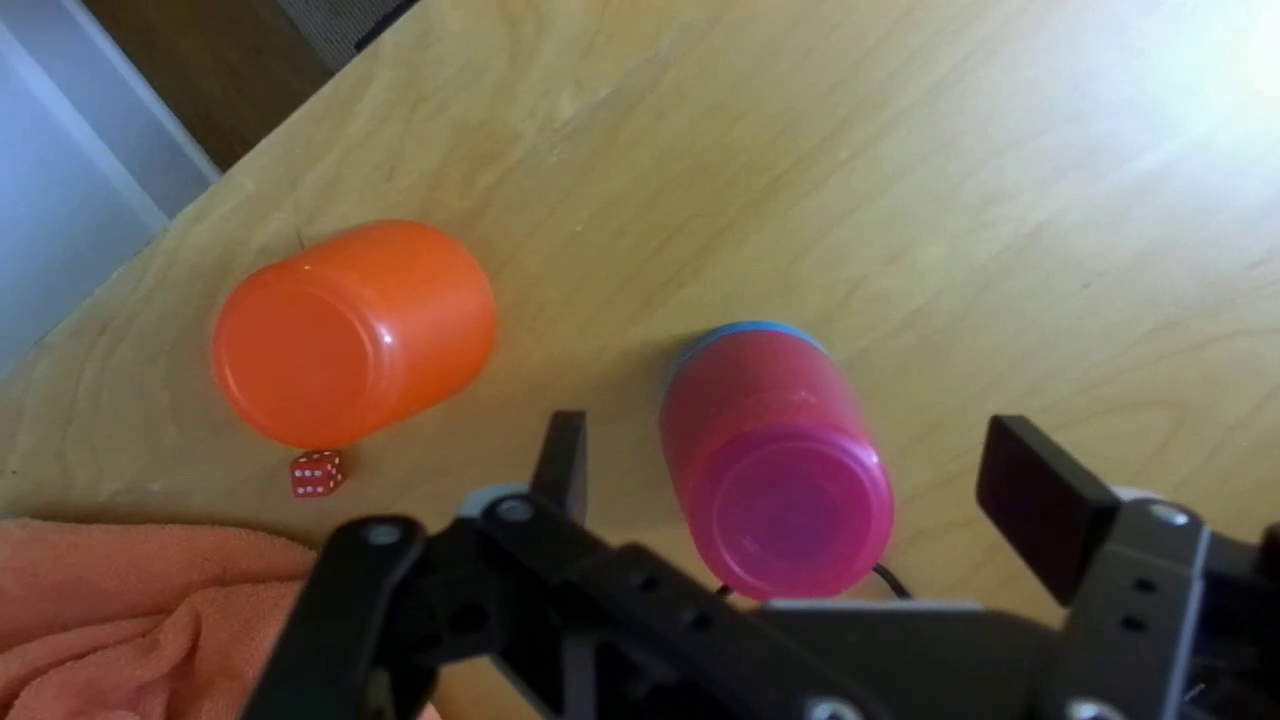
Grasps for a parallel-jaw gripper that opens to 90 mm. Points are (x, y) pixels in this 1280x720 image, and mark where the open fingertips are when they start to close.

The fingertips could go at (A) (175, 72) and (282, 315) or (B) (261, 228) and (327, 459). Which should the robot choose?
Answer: B

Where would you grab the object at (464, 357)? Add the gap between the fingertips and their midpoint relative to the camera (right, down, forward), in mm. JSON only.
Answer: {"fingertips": [[302, 221], [413, 446]], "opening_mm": 81, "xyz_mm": [-94, -8, 242]}

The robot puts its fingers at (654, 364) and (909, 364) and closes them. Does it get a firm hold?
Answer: No

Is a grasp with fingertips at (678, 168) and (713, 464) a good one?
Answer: No

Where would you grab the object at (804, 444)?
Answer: [[649, 500], [893, 412]]

